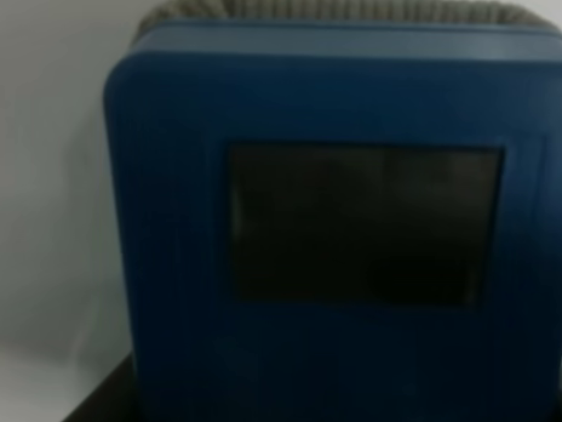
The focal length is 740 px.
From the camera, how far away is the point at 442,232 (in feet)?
0.275

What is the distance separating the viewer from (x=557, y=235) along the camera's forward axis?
0.083 m

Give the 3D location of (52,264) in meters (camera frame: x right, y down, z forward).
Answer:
(-0.037, 0.009, 0.122)

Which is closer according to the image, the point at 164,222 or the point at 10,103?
the point at 164,222

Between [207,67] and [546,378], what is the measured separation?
0.056 metres

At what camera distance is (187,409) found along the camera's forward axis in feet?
0.313

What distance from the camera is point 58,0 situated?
10.8 cm

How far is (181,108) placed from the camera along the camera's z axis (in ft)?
0.259

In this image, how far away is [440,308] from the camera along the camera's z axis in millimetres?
88

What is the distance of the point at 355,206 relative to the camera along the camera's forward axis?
8.3 cm

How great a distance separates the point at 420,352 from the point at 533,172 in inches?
1.03

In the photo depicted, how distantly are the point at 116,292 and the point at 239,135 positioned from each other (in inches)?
2.16

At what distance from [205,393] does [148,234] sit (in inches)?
0.91

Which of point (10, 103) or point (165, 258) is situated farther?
point (10, 103)

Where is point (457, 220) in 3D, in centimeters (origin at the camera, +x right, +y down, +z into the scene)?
(2.0, 0.1, 8.3)

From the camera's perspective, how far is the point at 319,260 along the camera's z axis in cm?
8.6

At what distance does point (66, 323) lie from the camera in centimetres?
12.6

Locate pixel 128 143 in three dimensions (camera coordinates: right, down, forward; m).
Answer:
(-0.016, -0.007, 0.081)

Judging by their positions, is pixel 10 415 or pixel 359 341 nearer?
pixel 359 341

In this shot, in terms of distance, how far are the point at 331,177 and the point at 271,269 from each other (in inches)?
0.53
